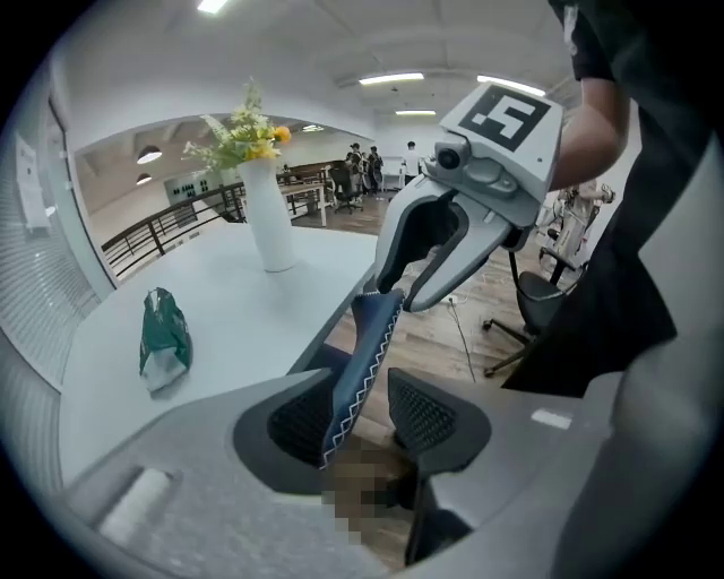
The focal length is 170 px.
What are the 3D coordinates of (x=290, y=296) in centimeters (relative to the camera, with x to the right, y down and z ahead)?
(-13.8, 1.7, 32.1)

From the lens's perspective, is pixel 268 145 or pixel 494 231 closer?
pixel 494 231

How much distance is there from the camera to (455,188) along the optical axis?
4.54 inches

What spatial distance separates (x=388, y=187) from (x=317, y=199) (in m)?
2.89

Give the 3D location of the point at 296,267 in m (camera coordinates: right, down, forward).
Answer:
(-0.157, -0.052, 0.405)

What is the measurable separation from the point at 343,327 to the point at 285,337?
968mm

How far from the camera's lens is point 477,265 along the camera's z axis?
0.344 ft

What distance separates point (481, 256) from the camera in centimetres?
10.1

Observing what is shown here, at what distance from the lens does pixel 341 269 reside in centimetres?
39.1

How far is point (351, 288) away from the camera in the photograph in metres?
0.34

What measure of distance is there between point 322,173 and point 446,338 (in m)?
4.28

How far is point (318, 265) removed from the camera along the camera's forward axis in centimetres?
40.9

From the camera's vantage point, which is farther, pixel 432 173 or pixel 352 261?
pixel 352 261

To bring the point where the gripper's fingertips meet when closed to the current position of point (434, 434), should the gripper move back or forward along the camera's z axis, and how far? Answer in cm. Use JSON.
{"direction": "back", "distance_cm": 5.2}

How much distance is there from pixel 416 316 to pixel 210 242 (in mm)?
1319

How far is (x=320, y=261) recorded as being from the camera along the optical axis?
1.385 feet

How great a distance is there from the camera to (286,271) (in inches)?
15.29

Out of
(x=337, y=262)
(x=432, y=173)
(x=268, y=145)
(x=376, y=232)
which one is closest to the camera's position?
(x=432, y=173)

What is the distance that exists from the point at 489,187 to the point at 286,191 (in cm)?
262.7

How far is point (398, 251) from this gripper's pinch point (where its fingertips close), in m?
0.10

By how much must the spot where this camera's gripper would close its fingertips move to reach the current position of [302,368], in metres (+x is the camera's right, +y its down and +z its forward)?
(-0.090, 0.061, 0.114)

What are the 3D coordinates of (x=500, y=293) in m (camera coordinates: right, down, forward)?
(1.316, 0.048, 1.340)

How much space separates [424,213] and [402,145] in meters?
6.08

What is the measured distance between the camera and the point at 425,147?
4.03 metres

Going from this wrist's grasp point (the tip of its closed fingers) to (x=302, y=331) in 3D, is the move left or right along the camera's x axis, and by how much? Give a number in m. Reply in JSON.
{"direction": "left", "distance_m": 0.099}

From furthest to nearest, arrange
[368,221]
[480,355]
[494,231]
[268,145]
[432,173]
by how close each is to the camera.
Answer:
[368,221] > [480,355] > [268,145] > [432,173] > [494,231]

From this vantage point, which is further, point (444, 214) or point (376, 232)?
point (376, 232)
